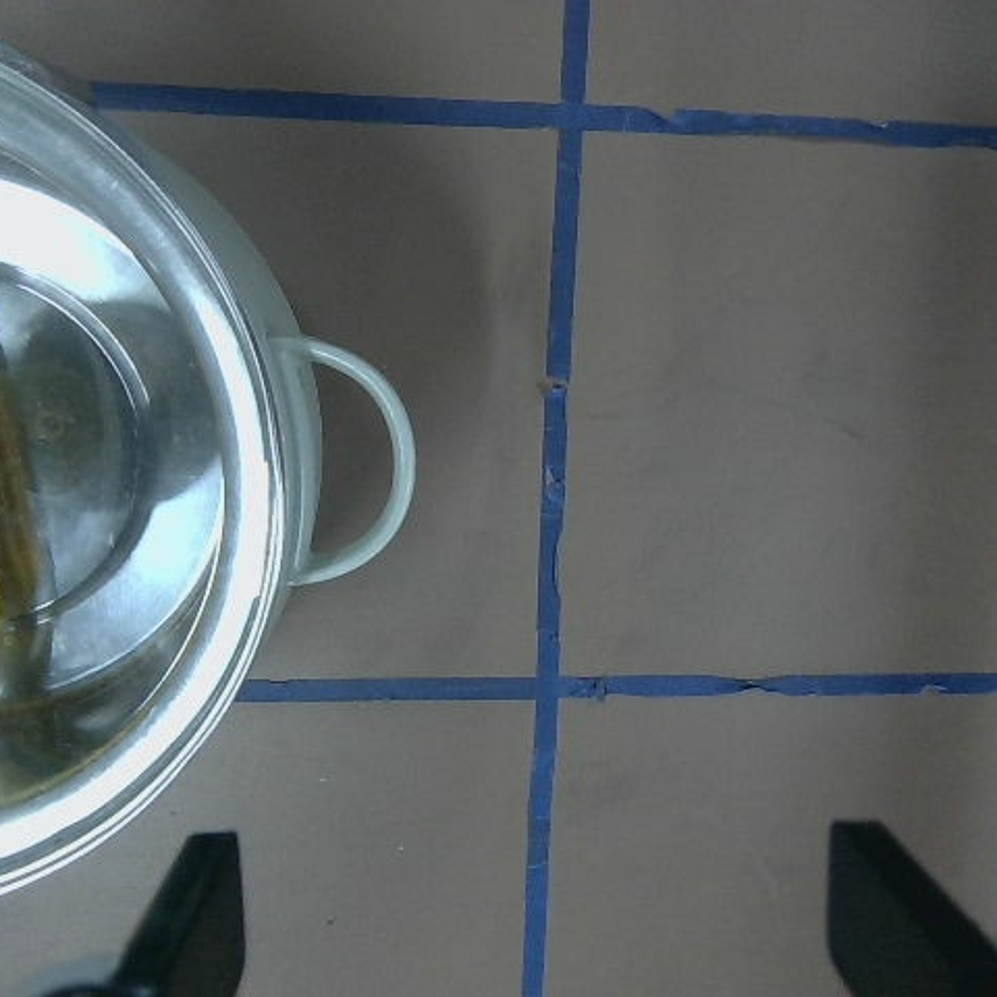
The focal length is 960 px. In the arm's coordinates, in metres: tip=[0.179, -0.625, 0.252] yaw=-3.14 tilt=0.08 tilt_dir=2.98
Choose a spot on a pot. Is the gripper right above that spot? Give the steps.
Pot: pixel (117, 354)
Spot straight below the gripper: (440, 576)
Error right in the picture ≈ -0.115 m
Error up in the picture ≈ 0.091 m
Picture right, in the arm's axes = (cos(yaw), sin(yaw)) = (cos(-3.14), sin(-3.14)) = (-1.000, -0.002)
Picture up, in the arm's axes = (-sin(yaw), cos(yaw)) = (0.002, -1.000)
Move = error right × picture right + error up × picture up = -0.115 × (-1.000, -0.002) + 0.091 × (0.002, -1.000) = (0.115, -0.091) m
New position = tip + move = (0.179, -0.625) + (0.115, -0.091) = (0.294, -0.716) m
Distance to move = √(0.115² + (-0.091)²) = 0.147 m
Lined up (within 0.02 m)? 0.147 ≥ 0.02, so no
